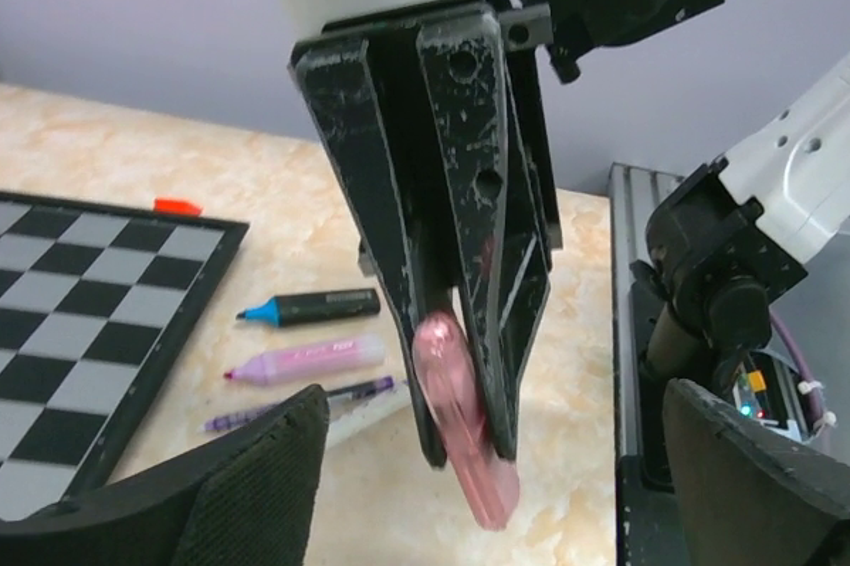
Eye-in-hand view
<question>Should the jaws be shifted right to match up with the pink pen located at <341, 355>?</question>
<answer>No</answer>
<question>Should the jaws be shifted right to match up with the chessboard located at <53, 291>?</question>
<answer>No</answer>
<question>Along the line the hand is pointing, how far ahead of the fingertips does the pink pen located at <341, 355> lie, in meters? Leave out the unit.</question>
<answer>0.164</answer>
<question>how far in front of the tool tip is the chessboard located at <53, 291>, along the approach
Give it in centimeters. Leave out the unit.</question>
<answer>19.0</answer>
